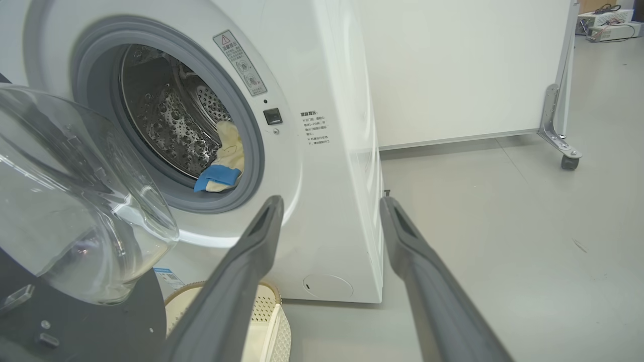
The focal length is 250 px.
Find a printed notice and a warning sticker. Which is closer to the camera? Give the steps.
Printed notice: at (316, 131), depth ≈ 30.1 cm
Warning sticker: at (224, 39), depth ≈ 27.3 cm
Comparison: 27.3 < 30.1
Answer: warning sticker
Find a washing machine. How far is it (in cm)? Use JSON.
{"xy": [94, 63], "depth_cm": 32.7}
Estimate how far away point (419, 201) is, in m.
0.76
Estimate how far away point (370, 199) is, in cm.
45.8
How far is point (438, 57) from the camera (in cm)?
73.1
